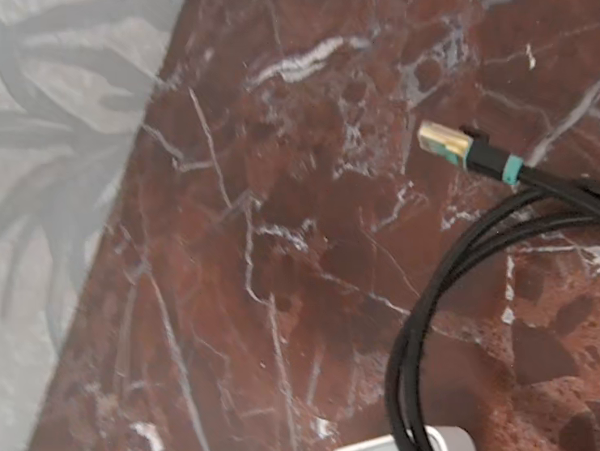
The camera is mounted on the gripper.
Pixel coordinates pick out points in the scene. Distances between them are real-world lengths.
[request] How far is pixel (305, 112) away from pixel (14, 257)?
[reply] approx. 39.7 cm
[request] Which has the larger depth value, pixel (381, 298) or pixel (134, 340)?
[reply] pixel (134, 340)
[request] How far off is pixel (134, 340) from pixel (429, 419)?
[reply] approx. 30.7 cm
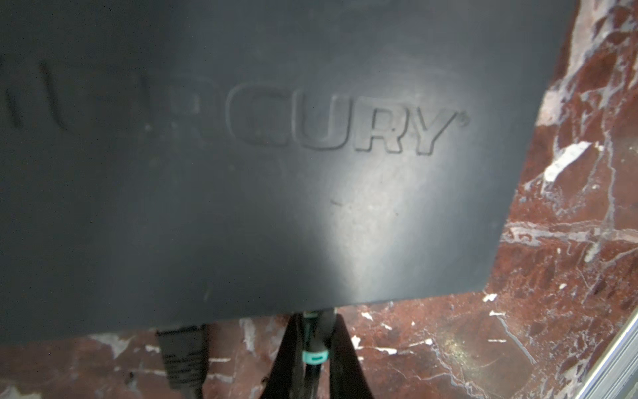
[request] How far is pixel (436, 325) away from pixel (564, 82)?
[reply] approx. 12.0 cm
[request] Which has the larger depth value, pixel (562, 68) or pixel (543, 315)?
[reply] pixel (543, 315)
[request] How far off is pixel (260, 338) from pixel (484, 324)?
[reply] approx. 12.6 cm
